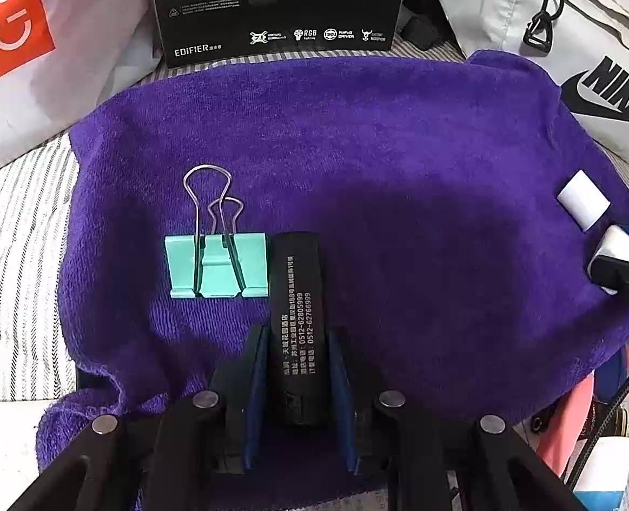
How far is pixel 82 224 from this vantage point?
11.2 centimetres

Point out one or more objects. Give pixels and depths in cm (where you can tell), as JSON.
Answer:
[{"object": "Miniso bag", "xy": [0, 22]}, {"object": "purple towel", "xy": [411, 179], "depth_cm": 17.6}, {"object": "white Nike bag", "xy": [573, 39]}, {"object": "mint green binder clip", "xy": [216, 266], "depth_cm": 12.6}, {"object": "adapter", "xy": [616, 250]}]

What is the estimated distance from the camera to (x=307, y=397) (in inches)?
4.21

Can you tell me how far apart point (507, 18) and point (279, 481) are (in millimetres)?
345

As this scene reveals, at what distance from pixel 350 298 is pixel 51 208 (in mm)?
185

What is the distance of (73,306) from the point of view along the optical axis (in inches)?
3.60

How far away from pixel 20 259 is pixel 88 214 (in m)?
0.083

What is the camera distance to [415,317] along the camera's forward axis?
13.6cm

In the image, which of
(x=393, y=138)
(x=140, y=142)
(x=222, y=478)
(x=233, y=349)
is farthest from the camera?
(x=393, y=138)

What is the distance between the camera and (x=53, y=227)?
0.151 meters

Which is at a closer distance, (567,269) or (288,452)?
(288,452)

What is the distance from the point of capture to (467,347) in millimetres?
130

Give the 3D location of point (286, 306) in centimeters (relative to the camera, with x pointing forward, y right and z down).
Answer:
(12.3, -1.0, 1.9)

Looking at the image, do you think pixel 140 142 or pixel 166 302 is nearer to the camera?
pixel 166 302

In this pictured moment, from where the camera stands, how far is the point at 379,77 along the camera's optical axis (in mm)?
190

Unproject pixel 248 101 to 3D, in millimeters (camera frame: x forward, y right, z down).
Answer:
(175, -37, -89)

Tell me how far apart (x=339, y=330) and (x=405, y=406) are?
0.151ft

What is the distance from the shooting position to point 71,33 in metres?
0.127
